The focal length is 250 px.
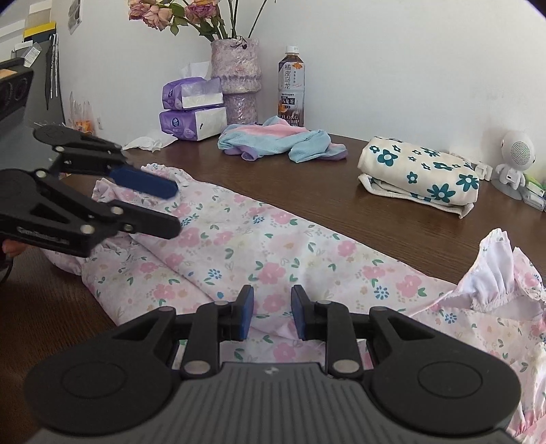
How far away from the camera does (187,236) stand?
0.205 m

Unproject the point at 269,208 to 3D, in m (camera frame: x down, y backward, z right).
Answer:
(-0.020, -0.223, -0.003)

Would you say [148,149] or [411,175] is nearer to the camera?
[411,175]

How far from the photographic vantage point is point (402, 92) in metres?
0.442

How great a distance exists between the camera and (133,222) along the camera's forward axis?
0.489 ft

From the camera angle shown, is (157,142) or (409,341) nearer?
(409,341)

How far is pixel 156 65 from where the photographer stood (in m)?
0.779

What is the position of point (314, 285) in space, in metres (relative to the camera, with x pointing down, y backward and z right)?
(0.036, -0.167, 0.028)

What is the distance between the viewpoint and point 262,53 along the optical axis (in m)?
0.556

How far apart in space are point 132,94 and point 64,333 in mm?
1205

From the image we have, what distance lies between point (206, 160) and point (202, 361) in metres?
0.399

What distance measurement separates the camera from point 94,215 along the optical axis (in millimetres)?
122

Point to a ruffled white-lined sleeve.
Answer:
[495, 273]

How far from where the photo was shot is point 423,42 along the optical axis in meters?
0.352

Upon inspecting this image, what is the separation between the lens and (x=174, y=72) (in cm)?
75.0

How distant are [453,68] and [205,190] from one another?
1.771 ft

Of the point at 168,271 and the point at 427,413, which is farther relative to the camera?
the point at 168,271

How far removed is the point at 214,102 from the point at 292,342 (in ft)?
1.685
